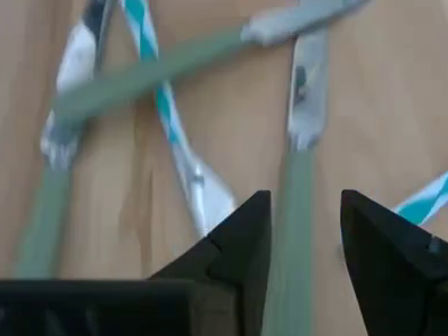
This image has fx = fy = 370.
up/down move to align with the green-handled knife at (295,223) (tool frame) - Down: 3 cm
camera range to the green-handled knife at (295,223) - 16 cm
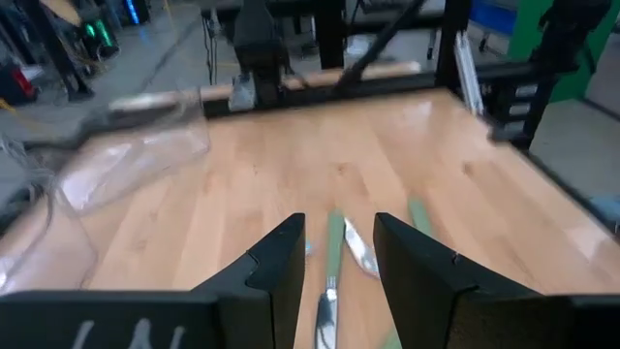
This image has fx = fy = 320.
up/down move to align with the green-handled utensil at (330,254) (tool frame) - Down: 14 cm
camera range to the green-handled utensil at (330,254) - 34 cm
